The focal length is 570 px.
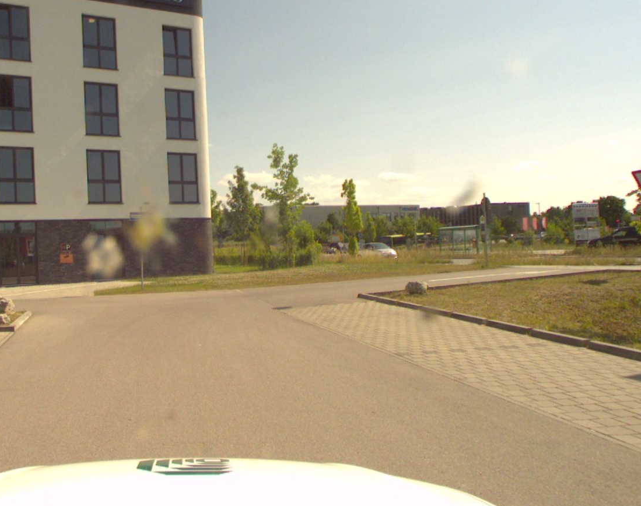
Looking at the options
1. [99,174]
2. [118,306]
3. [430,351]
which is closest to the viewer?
[430,351]

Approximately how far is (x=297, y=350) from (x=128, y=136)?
806 inches

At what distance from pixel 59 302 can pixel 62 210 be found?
31.1ft

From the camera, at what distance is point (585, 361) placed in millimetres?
8171

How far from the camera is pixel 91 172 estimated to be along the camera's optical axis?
25.0 m

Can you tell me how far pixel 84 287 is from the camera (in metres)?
21.1

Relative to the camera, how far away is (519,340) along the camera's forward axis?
31.5ft

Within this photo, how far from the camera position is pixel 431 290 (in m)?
17.0

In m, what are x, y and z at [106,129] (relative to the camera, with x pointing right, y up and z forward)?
(-10.25, 5.84, 25.31)

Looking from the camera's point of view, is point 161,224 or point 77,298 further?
point 161,224

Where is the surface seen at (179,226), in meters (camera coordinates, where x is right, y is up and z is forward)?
(-7.11, 1.30, 27.31)

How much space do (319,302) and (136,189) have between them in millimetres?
14431

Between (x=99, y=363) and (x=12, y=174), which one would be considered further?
(x=12, y=174)

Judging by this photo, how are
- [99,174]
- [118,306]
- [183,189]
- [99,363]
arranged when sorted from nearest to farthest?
1. [99,363]
2. [118,306]
3. [99,174]
4. [183,189]

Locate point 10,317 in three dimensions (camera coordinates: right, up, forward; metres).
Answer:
(-6.32, -1.33, 10.42)

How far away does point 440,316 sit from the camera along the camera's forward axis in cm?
1203

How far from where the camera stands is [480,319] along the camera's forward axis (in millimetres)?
11216

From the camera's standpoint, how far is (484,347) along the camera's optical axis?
905 cm

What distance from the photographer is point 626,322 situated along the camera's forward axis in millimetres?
14949

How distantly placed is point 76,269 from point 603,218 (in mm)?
36493

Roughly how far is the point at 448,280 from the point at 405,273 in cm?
378

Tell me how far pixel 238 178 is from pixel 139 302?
2335 cm

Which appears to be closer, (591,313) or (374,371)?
(374,371)
